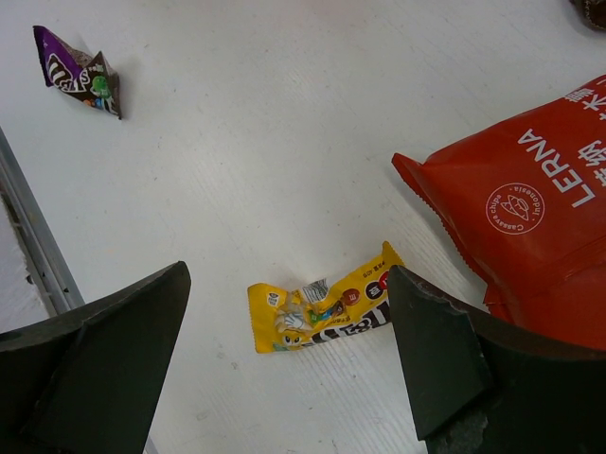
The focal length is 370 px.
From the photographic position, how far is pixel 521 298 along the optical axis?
0.185 meters

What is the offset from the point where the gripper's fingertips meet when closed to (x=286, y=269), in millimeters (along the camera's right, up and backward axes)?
(-8, -14, -158)

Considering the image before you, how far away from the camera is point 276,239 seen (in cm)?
31.3

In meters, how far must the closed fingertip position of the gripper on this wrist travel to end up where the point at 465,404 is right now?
0.083

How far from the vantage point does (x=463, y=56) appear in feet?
0.931

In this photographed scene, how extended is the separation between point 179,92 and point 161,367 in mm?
311

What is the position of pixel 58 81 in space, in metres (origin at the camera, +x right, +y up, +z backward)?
(-0.250, 0.154, -0.373)

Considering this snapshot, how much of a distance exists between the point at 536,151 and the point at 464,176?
0.035 m

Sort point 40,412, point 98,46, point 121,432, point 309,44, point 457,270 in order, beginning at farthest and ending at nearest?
point 98,46 > point 309,44 > point 457,270 > point 121,432 > point 40,412

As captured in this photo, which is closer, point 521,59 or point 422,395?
point 422,395

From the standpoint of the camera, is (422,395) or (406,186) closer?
(422,395)

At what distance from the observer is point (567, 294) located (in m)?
0.172

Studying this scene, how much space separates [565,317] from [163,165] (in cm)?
33.6

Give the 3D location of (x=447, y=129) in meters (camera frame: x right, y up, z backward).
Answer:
(0.110, 0.079, -0.281)

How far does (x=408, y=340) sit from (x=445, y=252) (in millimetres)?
165

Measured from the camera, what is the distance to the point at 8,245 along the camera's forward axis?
0.406 metres

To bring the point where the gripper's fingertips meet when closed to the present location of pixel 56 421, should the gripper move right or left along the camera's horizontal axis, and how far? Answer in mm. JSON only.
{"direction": "left", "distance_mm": 42}

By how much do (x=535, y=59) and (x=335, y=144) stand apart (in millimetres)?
158

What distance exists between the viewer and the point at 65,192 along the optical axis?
1.292 feet

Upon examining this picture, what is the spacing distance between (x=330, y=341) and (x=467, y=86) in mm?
222

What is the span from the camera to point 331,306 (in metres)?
0.269

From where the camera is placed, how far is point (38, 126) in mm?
418

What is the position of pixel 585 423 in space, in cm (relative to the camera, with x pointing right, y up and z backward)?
(4.0, -2.7, -5.2)

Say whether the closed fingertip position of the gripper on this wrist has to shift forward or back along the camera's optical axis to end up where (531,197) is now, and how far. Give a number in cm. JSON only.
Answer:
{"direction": "forward", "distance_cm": 3.1}

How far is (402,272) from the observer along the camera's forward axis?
13.5 centimetres

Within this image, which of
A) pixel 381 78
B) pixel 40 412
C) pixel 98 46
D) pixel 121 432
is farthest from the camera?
pixel 98 46
